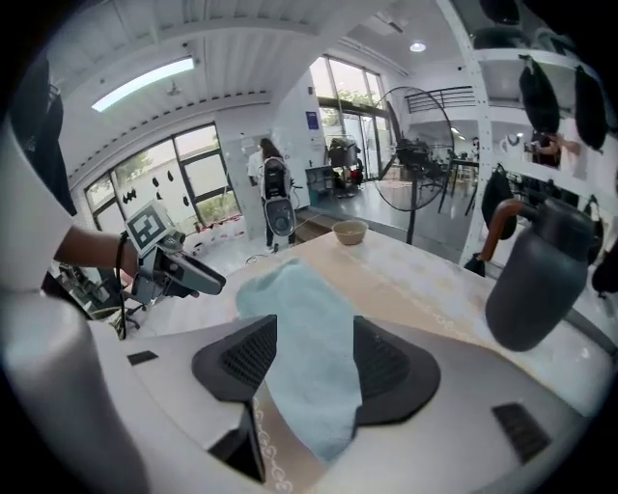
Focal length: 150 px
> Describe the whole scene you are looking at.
Your gripper is over a table with a light blue cloth between its jaws, and a small bowl and a dark jug with a brown handle are also on the table. Another gripper with a black-and-white marker is at the left, near a person's arm. Behind the table is a bright white room with large windows, a black fan, shelving with dark items hanging from it, and a person with long hair standing with their back to you.
> What is the depth separation between the spot at pixel (243, 123) and the spot at pixel (324, 151), the farther of the two (feet)?
3.6
> Camera distance of the towel @ (309, 338) (feet)?
0.7
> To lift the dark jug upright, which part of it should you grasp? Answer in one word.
Handle
> Tell me which of the spot at pixel (203, 215) and the spot at pixel (226, 257) is more distant from the lens.
spot at pixel (203, 215)
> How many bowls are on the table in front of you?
There is one bowl on the table.
